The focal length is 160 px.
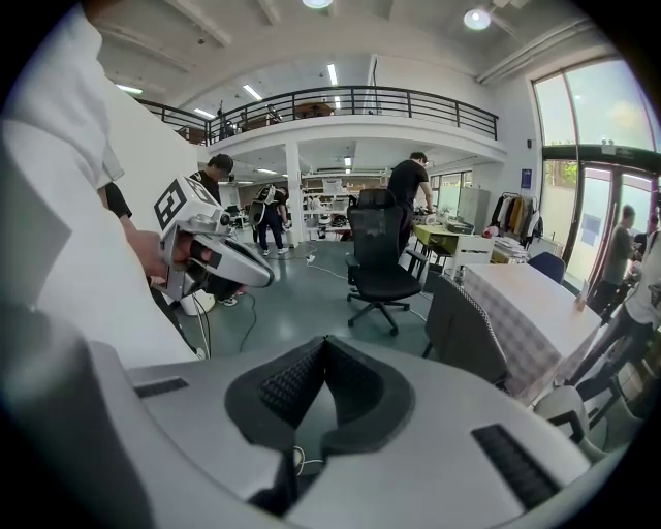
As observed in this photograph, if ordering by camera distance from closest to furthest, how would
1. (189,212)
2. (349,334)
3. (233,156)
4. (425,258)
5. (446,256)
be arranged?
1. (189,212)
2. (425,258)
3. (349,334)
4. (446,256)
5. (233,156)

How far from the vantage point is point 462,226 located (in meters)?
1.479

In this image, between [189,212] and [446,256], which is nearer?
[189,212]

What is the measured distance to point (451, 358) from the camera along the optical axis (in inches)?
17.98

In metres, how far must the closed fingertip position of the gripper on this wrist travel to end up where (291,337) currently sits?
1.325

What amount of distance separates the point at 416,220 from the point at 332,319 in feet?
5.385

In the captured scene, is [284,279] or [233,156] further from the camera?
[233,156]

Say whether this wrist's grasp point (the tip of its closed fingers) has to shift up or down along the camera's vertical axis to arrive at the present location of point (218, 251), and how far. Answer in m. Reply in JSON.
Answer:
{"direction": "up", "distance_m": 0.065}

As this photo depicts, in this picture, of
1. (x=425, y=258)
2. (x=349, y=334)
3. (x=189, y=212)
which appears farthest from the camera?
(x=349, y=334)

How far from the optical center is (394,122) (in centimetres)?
238.2

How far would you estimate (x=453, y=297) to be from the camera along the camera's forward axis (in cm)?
44.7

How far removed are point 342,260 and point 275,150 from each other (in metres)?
3.760

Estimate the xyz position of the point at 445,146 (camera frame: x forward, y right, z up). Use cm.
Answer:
(254.9, 263.9, 263.4)

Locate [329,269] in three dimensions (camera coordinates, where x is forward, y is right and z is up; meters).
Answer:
(2.454, 0.017, -0.104)

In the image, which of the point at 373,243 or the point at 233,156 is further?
the point at 233,156

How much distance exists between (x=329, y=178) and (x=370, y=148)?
1.646 meters

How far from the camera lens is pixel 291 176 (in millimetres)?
3208

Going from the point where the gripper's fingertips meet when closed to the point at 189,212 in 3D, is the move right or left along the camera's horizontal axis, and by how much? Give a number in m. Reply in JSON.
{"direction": "left", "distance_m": 0.157}

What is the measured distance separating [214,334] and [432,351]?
1917mm

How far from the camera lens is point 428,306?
4.928 ft

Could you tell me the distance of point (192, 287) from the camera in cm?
17.0

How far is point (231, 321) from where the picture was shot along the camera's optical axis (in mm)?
1375

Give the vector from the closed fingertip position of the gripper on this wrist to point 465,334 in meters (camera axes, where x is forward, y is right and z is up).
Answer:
(0.278, 0.449, -0.180)

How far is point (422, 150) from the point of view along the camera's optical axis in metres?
3.371

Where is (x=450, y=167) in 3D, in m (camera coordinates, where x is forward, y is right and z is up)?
(4.314, 4.438, 3.451)

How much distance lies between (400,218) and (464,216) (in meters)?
4.526

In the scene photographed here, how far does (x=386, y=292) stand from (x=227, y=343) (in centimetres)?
138.7
